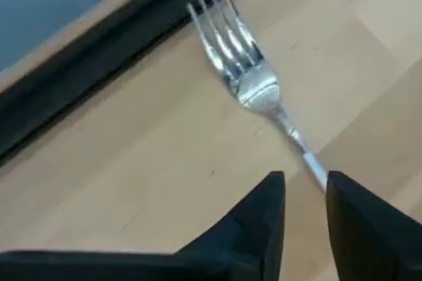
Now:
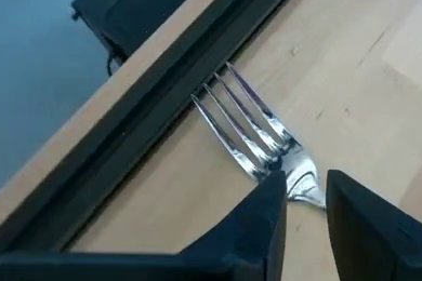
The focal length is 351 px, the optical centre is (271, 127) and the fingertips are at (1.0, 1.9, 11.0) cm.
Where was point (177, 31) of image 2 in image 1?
out of view
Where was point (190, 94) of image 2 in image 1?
[187, 7]
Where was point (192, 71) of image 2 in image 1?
out of view
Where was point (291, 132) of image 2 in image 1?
[262, 51]
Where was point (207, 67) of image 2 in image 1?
out of view
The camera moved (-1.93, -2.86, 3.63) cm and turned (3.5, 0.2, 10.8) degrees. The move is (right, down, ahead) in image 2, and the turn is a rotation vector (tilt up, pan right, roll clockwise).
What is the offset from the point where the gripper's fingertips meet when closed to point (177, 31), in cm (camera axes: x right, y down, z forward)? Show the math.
Same point in image 1: out of view, so can't triangulate
Depth ≈ 15.2 cm
Right of the camera = (x − centre x) × depth / focal length = (177 − 271) × 15.2 / 351 = -4.1 cm
Down from the camera = (y − centre y) × depth / focal length = (31 − 127) × 15.2 / 351 = -4.2 cm
From the fingertips = (right, down, depth) − fingertips = (-4.1, -4.2, 15.2) − (1.0, 1.9, 11.0) = (-5.1, -6.1, 4.2) cm
Between the fingers? no
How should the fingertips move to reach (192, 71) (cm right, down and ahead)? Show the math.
Same point in image 1: out of view, so can't triangulate
Depth ≈ 14.2 cm
Right of the camera = (x − centre x) × depth / focal length = (192 − 271) × 14.2 / 351 = -3.2 cm
Down from the camera = (y − centre y) × depth / focal length = (71 − 127) × 14.2 / 351 = -2.3 cm
From the fingertips = (right, down, depth) − fingertips = (-3.2, -2.3, 14.2) − (1.0, 1.9, 11.0) = (-4.2, -4.2, 3.2) cm
Between the fingers? no
